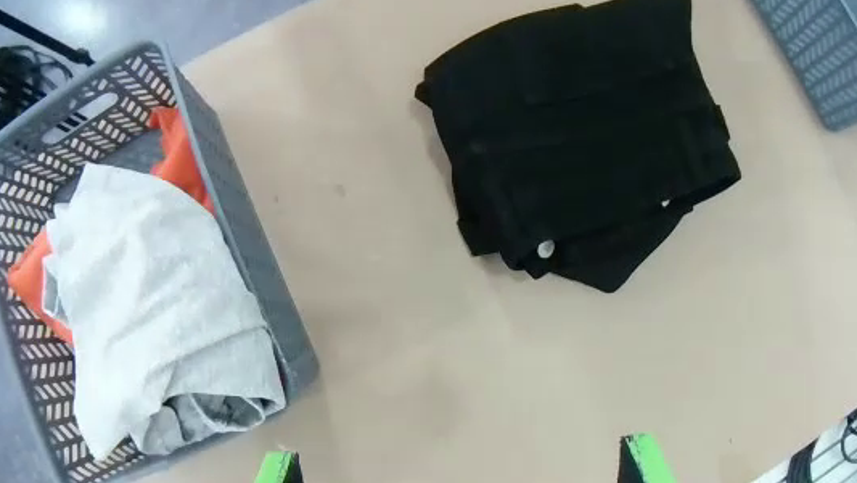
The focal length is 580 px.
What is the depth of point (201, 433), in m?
0.377
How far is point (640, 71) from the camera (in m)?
0.427
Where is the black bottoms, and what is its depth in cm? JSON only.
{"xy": [579, 132], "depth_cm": 42.9}
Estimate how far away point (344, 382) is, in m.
0.487
